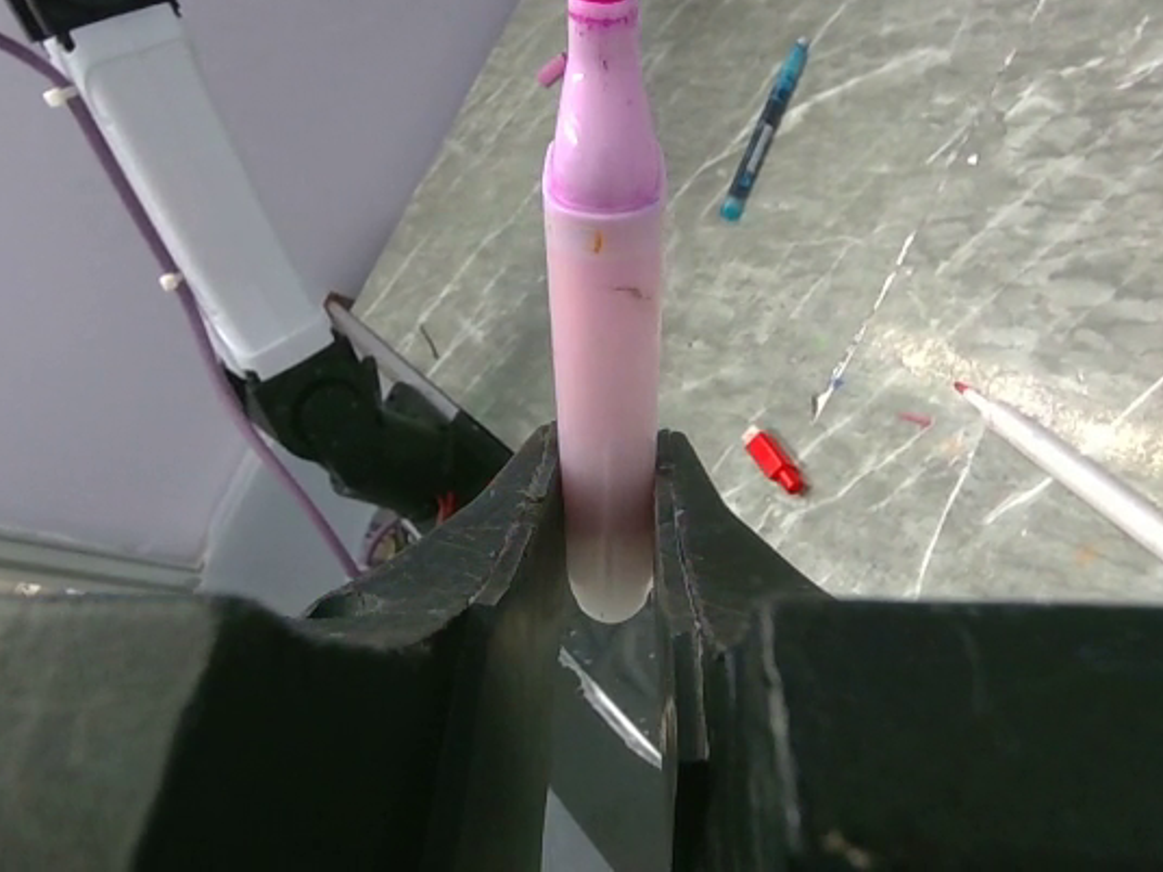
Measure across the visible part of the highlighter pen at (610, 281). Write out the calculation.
Actual size ≈ 1.4 cm
Edges: (547, 281), (660, 281)
Size in the image = 660 - 547 = 113 px
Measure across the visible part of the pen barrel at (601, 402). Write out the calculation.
Actual size ≈ 1.4 cm
Edges: (556, 402), (656, 402)
Size in the image = 656 - 556 = 100 px
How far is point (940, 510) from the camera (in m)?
0.357
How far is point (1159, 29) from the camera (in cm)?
36.9
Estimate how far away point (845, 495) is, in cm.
38.8
